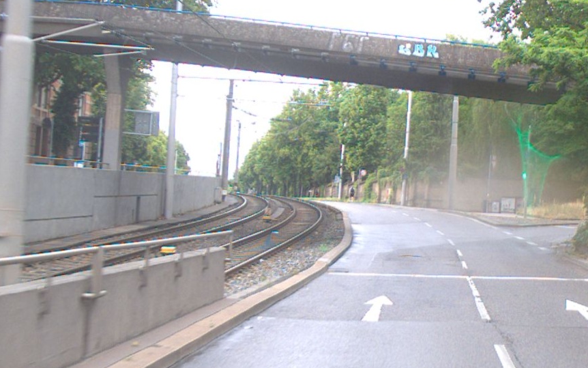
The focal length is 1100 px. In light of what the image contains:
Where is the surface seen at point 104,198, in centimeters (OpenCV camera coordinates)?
(-635, 48, 3824)

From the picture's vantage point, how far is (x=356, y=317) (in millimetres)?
15472

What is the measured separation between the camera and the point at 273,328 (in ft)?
44.9

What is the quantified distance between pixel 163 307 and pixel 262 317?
2.80 metres

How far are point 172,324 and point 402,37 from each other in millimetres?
25879

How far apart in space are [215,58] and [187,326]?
91.3 feet

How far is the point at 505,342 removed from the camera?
41.3 feet

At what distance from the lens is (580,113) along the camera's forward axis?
31.4 m

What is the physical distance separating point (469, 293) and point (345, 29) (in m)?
19.5

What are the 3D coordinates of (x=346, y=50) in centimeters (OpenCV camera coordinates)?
(176, -426, 3712)

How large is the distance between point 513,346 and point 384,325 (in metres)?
2.44

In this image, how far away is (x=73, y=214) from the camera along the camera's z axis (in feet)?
115

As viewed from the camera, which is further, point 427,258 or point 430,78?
point 430,78

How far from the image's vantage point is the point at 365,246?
3571 cm

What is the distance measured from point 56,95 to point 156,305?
182ft

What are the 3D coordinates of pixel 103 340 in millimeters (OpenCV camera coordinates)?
(-1689, 1330, 10056)

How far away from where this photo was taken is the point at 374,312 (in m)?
16.1

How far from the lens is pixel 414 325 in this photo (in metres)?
14.5

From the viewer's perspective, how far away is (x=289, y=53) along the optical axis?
36.9 metres
